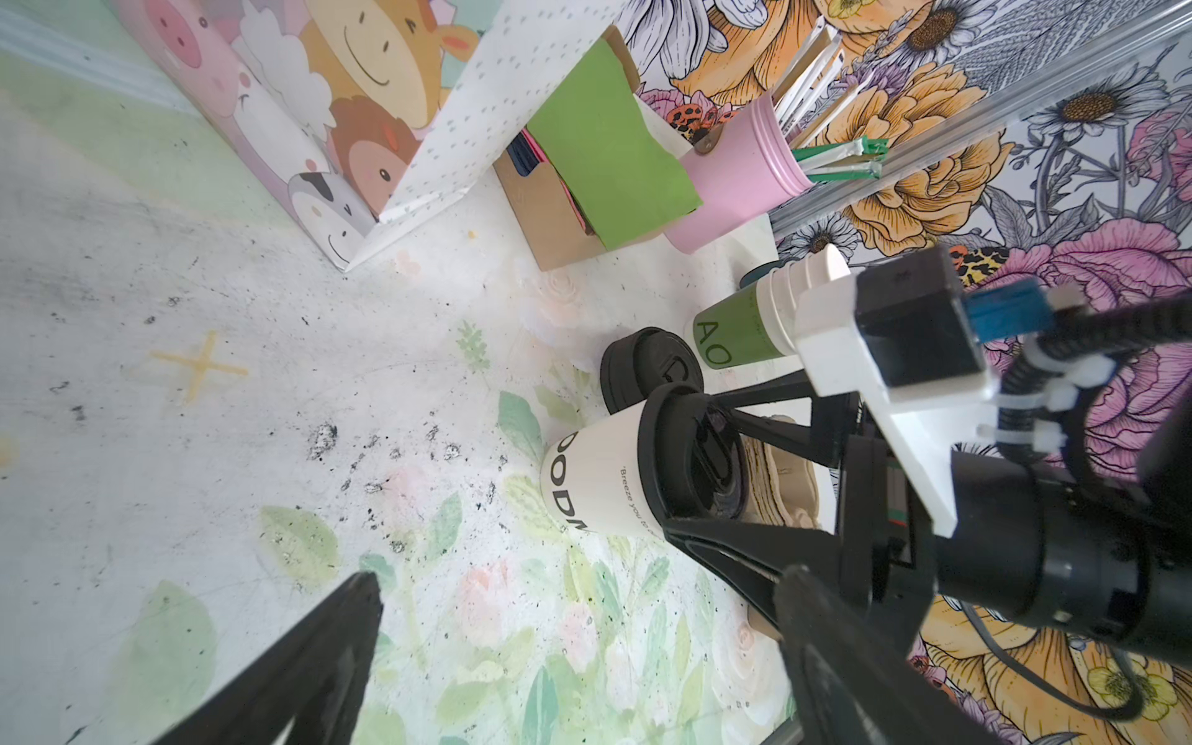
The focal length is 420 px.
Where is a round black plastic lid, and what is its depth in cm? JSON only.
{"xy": [647, 361], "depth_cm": 34.7}
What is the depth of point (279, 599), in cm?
18.7
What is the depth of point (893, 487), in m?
0.165
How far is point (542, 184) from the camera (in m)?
0.323
